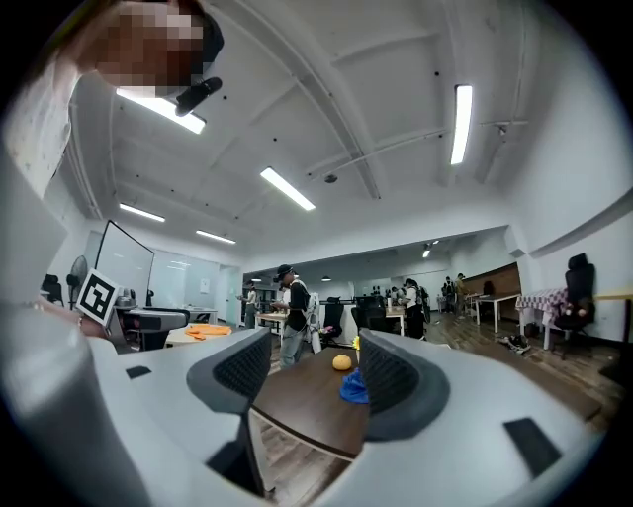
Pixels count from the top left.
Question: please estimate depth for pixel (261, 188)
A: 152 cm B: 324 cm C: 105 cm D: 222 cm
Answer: B

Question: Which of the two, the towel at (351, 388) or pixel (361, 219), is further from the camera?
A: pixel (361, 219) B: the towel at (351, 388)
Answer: A

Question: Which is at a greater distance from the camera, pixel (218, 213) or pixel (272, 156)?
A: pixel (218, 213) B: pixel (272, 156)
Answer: A

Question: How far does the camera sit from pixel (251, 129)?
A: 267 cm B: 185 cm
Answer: B

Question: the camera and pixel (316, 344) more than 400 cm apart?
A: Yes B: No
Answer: B

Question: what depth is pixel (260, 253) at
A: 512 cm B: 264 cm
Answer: A

